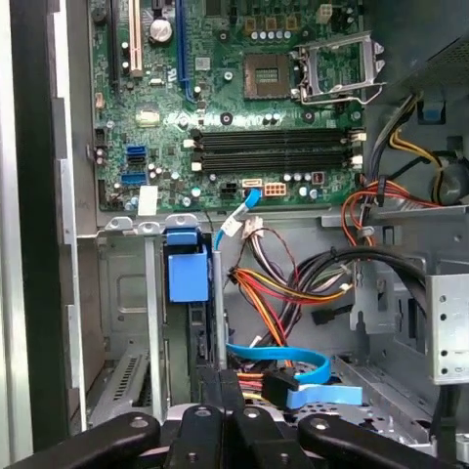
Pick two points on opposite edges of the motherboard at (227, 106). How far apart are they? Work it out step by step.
True size ≈ 24.2 cm
Opposite edges: (94, 106), (362, 106)
Apparent size = 362 - 94 = 268 px
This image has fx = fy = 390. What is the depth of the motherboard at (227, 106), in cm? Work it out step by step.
Depth = focal length * true size / apparent size = 390 * 24.2 / 268 = 35.2 cm
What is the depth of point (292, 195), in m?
0.35
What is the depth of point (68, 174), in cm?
20.3
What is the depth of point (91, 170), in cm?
34.2
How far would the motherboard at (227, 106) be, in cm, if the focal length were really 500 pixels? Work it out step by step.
Depth = focal length * true size / apparent size = 500 * 24.2 / 268 = 45.1 cm
